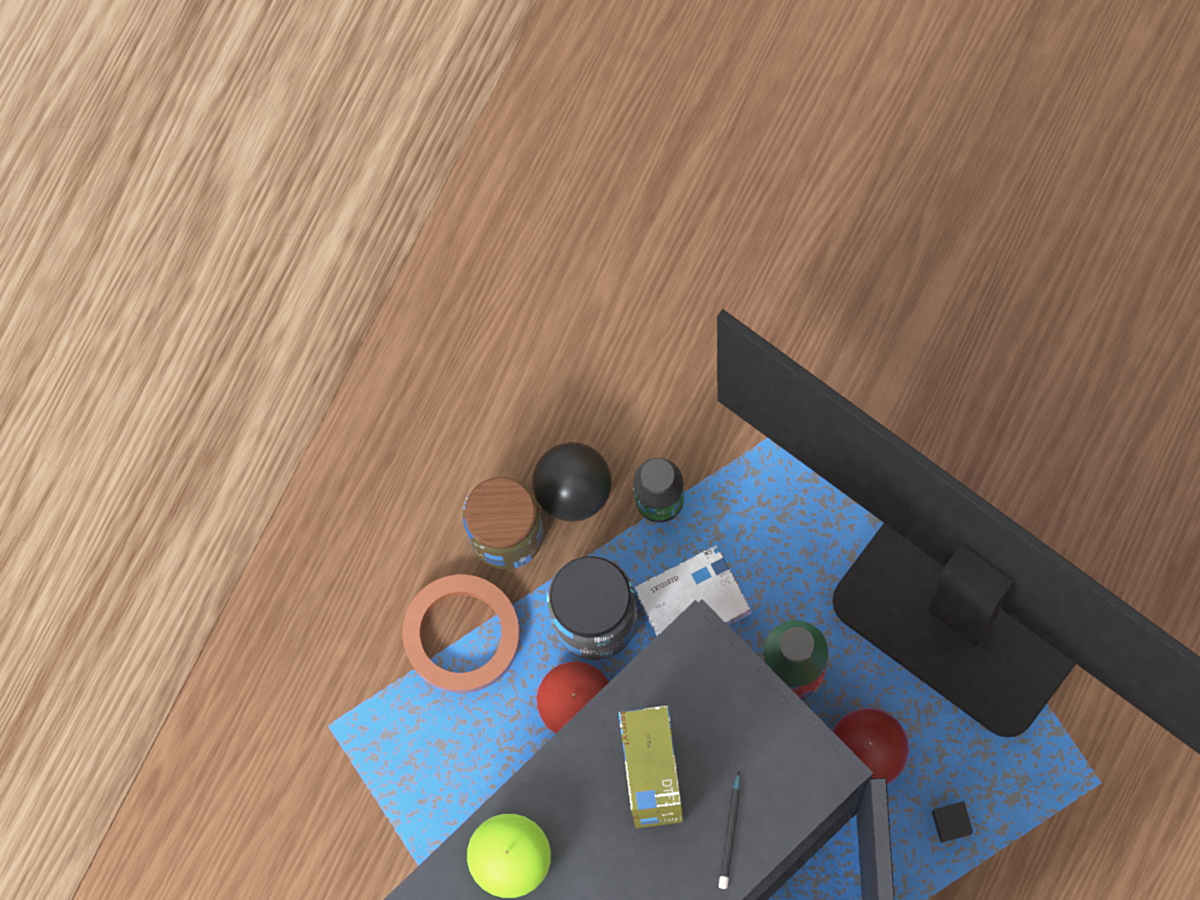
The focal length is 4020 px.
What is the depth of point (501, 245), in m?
3.804
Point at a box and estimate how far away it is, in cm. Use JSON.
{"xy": [650, 766], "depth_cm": 320.1}
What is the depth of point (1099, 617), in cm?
333.6
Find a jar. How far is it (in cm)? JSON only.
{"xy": [503, 523], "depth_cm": 363.1}
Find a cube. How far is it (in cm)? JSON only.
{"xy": [952, 822], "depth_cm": 366.2}
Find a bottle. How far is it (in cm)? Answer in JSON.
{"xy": [797, 656], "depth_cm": 353.7}
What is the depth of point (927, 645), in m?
3.712
